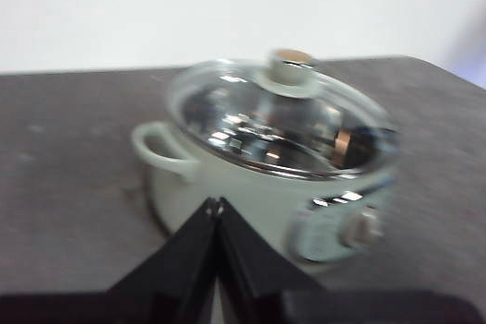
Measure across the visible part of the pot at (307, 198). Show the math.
True span ≈ 22.0 cm
Edge pixels: (158, 120), (393, 183)
Apparent span = √((393 − 158)² + (183 − 120)²) = 243 px
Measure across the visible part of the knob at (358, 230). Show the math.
True span ≈ 3.8 cm
Edge pixels: (341, 242), (378, 218)
Apparent span = √((378 − 341)² + (242 − 218)²) = 44 px
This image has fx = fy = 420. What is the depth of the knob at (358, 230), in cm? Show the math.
Depth = focal length × true span ÷ apparent span = 420 × 3.8 ÷ 44 = 36.3 cm
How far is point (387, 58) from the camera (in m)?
1.05
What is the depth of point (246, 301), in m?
0.08
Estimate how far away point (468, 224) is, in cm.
53.2
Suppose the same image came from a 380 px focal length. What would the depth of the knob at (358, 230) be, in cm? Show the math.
Depth = focal length × true span ÷ apparent span = 380 × 3.8 ÷ 44 = 32.8 cm
